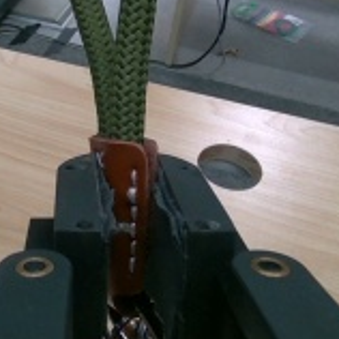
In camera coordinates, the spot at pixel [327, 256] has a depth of 13.1 in.
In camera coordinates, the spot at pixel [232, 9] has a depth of 80.0 in.
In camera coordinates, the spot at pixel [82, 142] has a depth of 14.4 in.
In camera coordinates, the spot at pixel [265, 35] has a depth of 75.9 in.
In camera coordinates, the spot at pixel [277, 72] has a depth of 69.0 in.
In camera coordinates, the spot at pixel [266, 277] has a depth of 2.8 in.
